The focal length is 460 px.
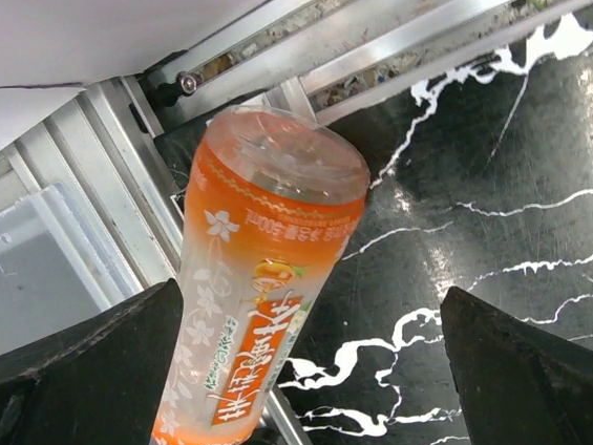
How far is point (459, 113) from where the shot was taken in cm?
17.4

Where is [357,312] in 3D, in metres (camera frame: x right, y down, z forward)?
(0.031, 0.045, 0.226)

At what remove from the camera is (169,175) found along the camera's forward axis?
0.820 ft

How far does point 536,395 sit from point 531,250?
4.65 inches

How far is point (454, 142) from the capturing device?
0.179 metres

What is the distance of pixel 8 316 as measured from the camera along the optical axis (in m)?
0.333

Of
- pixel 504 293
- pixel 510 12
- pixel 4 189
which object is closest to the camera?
pixel 510 12

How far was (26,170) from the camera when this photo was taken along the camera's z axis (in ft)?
0.894

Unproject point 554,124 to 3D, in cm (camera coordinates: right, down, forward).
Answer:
(9.6, -3.6, 16.4)

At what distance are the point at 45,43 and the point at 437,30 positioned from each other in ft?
0.473

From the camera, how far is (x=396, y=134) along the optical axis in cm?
18.6

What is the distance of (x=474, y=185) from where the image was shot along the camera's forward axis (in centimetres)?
18.2

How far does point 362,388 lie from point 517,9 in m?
0.193

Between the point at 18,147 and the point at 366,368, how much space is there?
0.769 feet

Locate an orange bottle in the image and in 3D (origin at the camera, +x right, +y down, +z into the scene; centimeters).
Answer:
[261, 265], at (-1.1, 1.4, 15.4)

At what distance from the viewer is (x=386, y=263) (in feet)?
0.689

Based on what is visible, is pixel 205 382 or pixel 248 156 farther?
pixel 205 382

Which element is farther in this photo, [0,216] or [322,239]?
[0,216]
